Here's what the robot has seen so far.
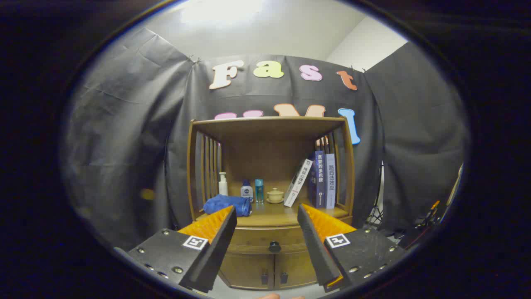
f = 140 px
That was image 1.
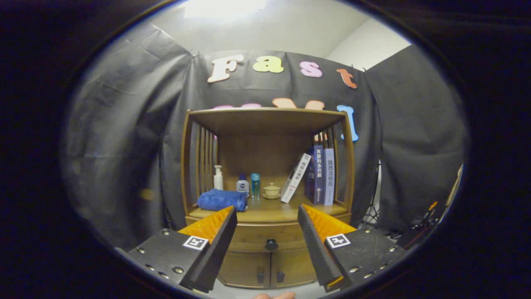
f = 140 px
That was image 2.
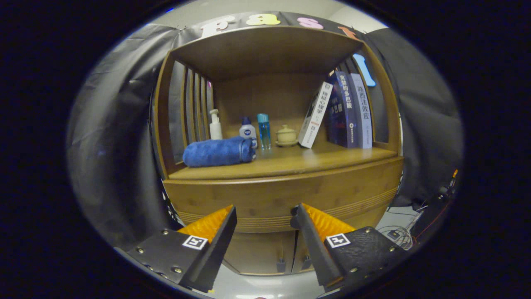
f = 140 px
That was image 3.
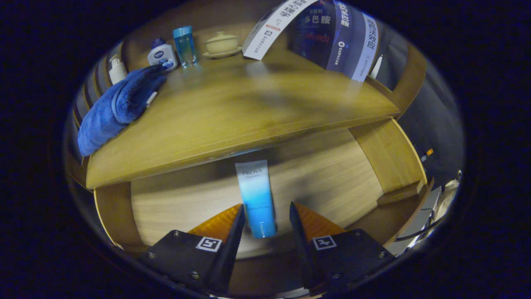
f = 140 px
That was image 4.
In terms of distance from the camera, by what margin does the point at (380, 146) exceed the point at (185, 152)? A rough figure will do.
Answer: 9 cm.
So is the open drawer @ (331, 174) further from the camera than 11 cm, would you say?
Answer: Yes.
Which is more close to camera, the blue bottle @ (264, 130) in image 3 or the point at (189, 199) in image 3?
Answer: The point at (189, 199) in image 3.
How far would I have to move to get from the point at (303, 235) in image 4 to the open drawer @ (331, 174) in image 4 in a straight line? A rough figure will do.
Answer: 15 cm.
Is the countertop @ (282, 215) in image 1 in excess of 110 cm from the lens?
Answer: No.
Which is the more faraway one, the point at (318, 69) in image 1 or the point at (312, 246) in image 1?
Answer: The point at (318, 69) in image 1.
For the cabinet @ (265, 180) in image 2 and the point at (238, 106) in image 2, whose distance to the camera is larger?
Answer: The point at (238, 106) in image 2.
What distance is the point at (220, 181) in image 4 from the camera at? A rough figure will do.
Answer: 19 cm.
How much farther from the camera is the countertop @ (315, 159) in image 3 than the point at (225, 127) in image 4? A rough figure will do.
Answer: 16 cm.
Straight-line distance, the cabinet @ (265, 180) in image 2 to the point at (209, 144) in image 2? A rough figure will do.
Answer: 36 cm.
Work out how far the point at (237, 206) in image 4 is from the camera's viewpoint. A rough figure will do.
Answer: 14 cm.
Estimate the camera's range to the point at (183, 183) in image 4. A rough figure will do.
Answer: 18 cm.
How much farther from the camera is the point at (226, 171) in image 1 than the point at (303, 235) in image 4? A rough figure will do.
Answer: 66 cm.
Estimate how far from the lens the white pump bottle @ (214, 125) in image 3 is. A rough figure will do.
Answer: 46 cm.
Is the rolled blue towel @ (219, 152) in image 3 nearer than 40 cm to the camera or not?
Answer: Yes.
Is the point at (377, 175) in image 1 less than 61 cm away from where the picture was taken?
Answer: No.
